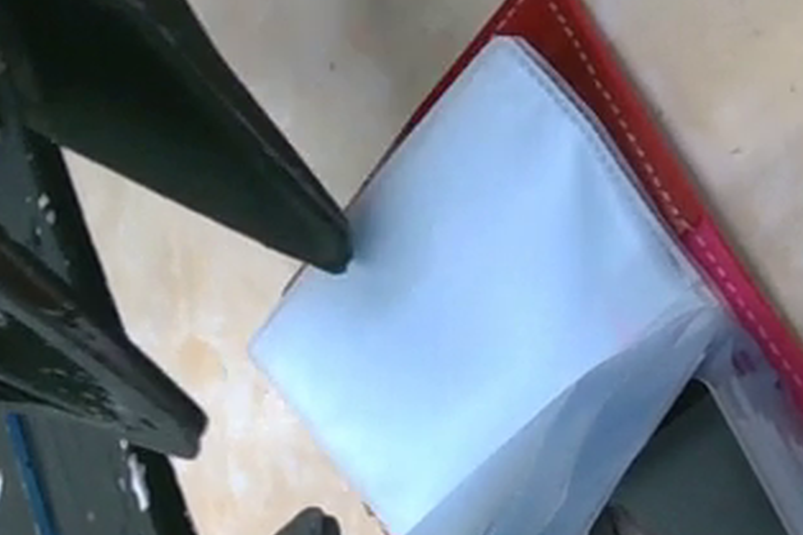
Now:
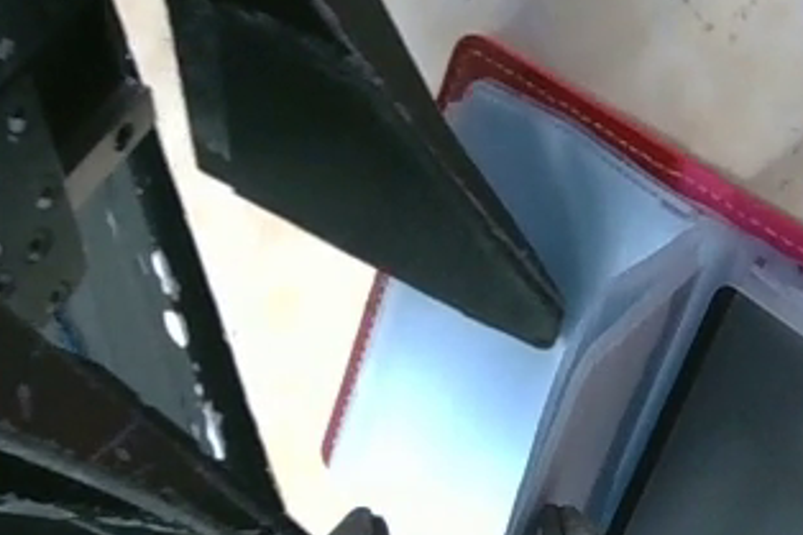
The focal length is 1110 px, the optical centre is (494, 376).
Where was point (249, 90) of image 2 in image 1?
moved
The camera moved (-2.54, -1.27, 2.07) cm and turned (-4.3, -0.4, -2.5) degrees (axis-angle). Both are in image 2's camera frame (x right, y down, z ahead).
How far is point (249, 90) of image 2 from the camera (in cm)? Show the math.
Same point in image 1: it moved, so can't triangulate
Depth ≈ 18.6 cm
